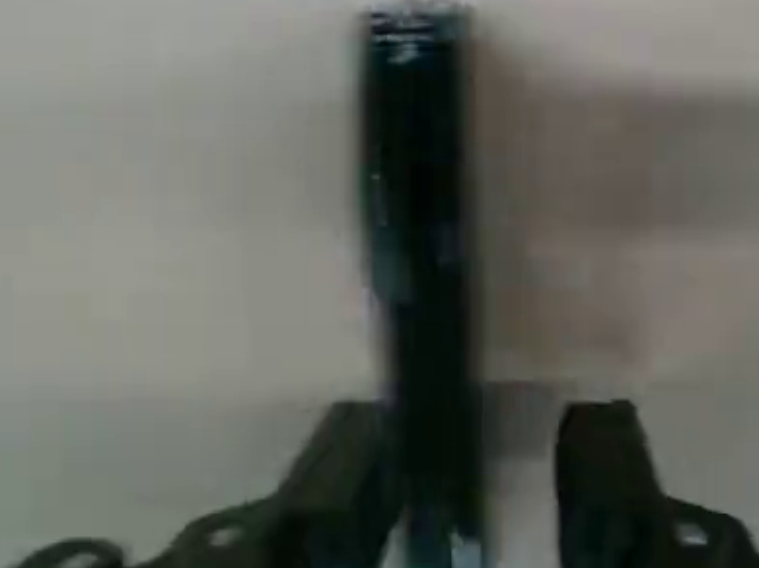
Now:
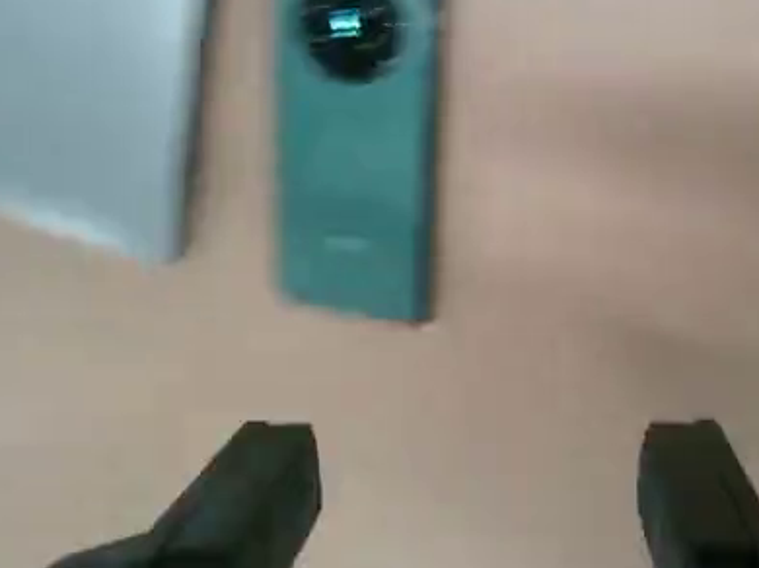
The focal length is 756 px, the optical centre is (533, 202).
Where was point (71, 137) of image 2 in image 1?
out of view
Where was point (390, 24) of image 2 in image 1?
out of view
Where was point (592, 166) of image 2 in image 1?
out of view
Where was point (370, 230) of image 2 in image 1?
out of view
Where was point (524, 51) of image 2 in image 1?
out of view
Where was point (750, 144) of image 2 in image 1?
out of view
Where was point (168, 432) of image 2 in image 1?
out of view
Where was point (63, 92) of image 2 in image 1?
out of view
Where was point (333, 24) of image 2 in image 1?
out of view
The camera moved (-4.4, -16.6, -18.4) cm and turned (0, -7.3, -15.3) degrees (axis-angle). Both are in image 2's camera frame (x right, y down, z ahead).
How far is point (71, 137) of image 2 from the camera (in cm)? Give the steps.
Same point in image 1: out of view, so can't triangulate
Depth by eye ≈ 34.9 cm
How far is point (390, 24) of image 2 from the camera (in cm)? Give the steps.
Same point in image 1: out of view, so can't triangulate
Depth by eye ≈ 29.6 cm
